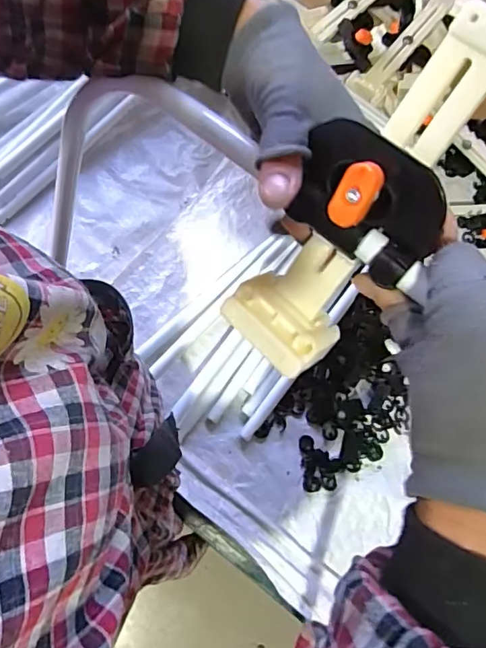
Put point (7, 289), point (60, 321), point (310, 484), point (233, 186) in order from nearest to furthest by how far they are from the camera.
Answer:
1. point (7, 289)
2. point (60, 321)
3. point (310, 484)
4. point (233, 186)

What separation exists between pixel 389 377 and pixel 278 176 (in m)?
0.51

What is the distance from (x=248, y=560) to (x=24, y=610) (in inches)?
18.35

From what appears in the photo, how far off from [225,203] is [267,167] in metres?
0.48

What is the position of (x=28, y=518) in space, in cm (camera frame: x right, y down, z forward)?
(-7.4, 6.7, 18.0)

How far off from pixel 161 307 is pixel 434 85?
0.47 metres

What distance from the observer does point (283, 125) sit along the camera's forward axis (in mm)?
239

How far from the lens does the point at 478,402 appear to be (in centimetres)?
19.5

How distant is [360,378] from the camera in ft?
2.21

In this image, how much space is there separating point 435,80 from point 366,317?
470mm

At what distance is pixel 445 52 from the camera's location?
223 mm

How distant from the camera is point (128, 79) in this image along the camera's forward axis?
28.6cm

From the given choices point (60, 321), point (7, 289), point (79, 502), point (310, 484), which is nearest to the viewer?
point (7, 289)

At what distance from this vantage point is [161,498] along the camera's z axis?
459 millimetres

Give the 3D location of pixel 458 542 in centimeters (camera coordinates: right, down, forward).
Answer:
(8.3, 8.3, 20.4)

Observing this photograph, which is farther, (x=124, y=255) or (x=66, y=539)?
(x=124, y=255)

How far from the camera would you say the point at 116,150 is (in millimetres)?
694

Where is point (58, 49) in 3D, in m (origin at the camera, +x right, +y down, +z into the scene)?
(-0.108, -0.161, 0.282)

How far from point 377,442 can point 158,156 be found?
1.612ft

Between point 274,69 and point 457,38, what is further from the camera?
point 274,69

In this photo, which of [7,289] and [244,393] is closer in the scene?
[7,289]

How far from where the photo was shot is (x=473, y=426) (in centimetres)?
19.8

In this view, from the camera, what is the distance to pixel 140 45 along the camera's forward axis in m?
0.26
